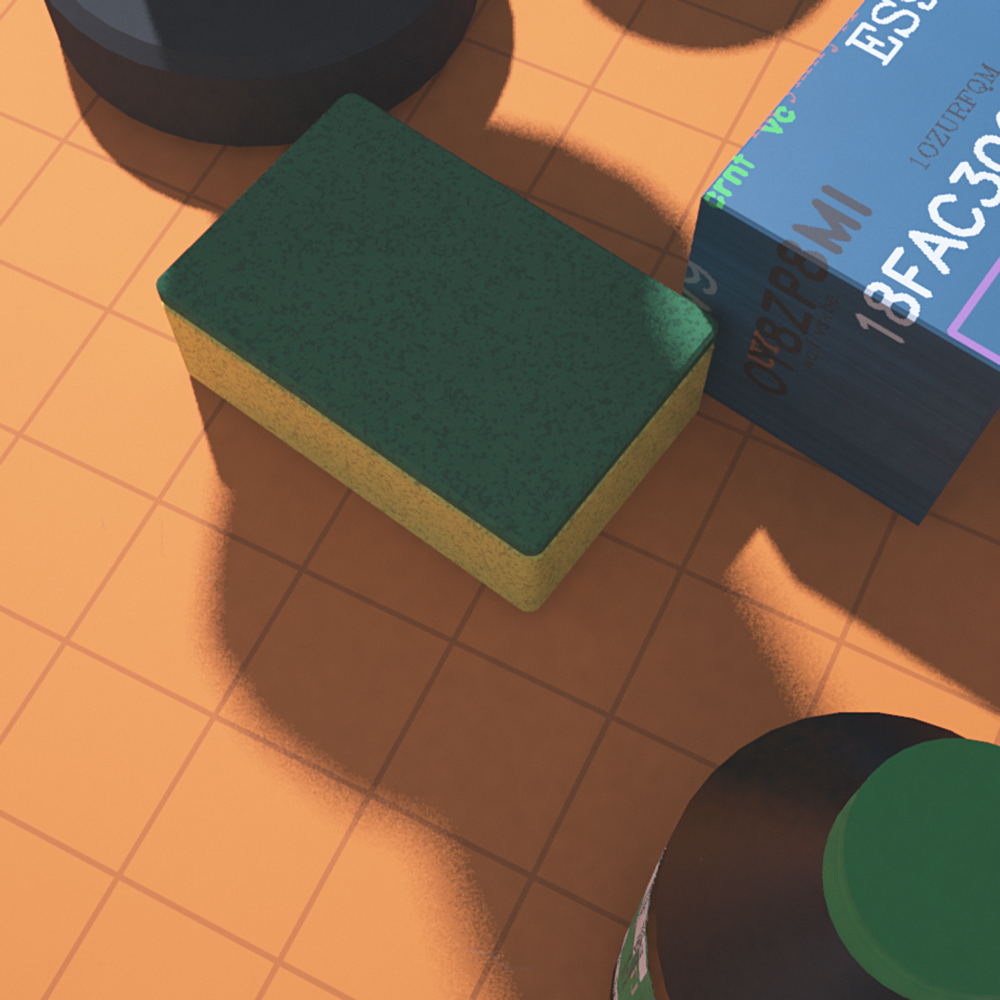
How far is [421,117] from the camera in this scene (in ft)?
1.37

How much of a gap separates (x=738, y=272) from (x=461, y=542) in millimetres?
86

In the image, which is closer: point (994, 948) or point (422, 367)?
point (994, 948)

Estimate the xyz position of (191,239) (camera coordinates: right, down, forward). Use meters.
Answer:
(-0.081, -0.069, 0.402)

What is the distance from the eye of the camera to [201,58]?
38.4 centimetres

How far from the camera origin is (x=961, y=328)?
30.4cm

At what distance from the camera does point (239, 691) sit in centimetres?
34.9

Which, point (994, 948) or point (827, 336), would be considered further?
point (827, 336)

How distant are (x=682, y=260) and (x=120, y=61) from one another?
154mm

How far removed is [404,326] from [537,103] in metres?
0.11

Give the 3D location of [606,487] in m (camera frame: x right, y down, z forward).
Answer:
(0.024, -0.003, 0.341)

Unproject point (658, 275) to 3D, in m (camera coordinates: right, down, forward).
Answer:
(0.041, -0.058, 0.397)

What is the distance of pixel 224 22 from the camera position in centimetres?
38.8

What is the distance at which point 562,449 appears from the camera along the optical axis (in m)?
0.33

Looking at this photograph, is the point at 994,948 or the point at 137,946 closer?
the point at 994,948

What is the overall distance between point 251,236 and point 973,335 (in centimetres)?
16.3

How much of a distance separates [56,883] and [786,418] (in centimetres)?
19.8

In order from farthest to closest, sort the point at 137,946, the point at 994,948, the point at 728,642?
the point at 728,642 > the point at 137,946 > the point at 994,948

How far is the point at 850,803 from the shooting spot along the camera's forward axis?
18.5 centimetres

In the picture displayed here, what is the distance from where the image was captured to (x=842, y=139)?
32.3cm

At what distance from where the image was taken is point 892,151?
322 millimetres

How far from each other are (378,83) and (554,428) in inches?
4.94

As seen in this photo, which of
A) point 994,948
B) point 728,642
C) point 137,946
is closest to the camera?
point 994,948
